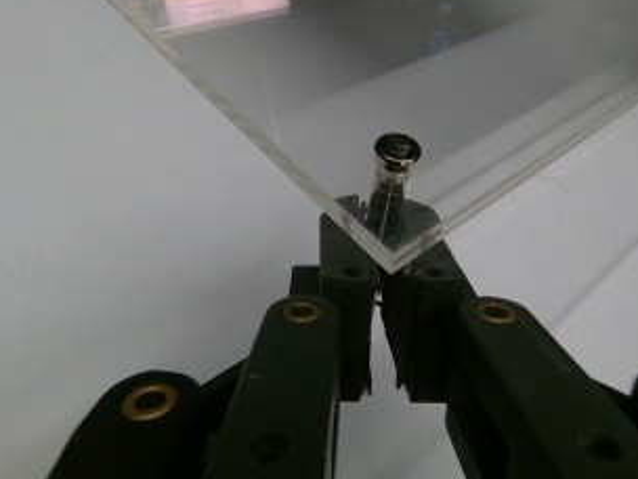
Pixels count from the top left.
the metal post located at x=395, y=162 camera range: 0.083m.
the surface at x=15, y=297 camera range: 0.121m.
the surface at x=116, y=288 camera range: 0.127m.
the surface at x=309, y=49 camera range: 0.193m.
